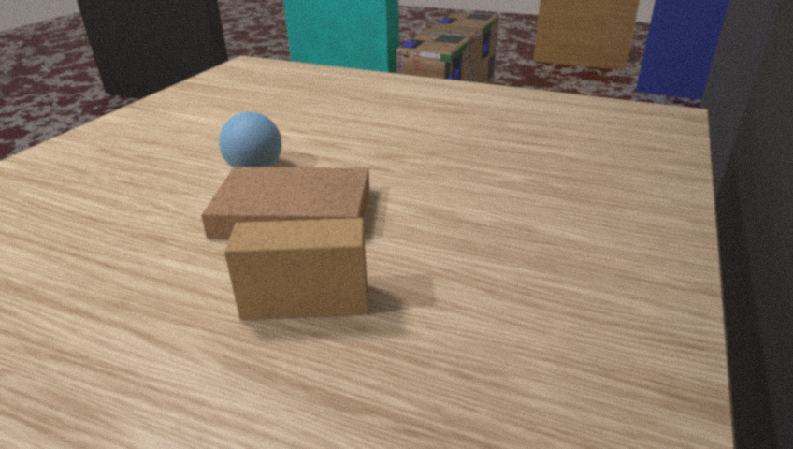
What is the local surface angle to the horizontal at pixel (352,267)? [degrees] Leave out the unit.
90
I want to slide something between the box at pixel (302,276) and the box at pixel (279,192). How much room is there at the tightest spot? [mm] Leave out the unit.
61
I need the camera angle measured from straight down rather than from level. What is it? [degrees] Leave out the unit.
57
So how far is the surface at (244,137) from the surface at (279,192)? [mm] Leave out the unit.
88
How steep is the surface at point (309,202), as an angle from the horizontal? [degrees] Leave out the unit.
0
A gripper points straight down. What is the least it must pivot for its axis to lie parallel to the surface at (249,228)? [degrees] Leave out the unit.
90
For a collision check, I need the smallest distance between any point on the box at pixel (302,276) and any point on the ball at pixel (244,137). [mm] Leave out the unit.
180
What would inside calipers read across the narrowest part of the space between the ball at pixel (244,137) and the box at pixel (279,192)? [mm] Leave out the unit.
10
